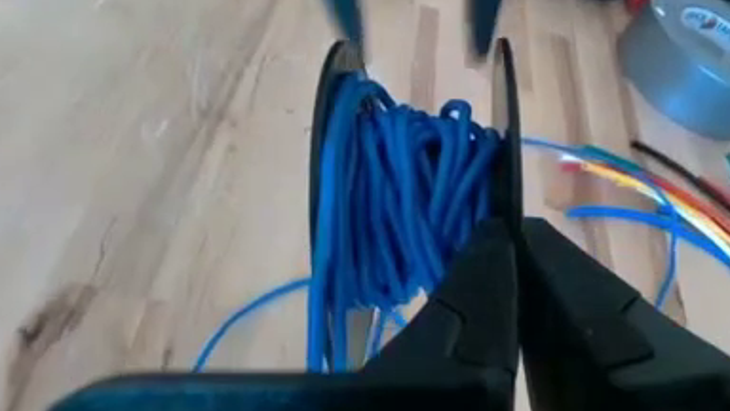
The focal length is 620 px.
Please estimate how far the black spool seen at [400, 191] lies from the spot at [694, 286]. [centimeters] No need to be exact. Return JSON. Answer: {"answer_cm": 29}
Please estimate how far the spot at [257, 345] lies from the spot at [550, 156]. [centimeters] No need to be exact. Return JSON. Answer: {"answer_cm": 22}
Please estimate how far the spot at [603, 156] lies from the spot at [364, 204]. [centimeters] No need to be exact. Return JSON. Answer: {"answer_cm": 30}
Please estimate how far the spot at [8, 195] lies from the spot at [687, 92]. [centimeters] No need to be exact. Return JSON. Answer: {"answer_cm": 42}
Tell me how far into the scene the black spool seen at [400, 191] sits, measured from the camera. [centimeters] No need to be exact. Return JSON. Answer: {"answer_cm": 13}
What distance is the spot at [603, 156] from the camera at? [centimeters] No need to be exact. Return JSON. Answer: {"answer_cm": 39}
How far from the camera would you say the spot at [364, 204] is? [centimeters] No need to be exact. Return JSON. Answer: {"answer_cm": 13}
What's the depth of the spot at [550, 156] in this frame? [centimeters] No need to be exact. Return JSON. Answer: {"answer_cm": 38}
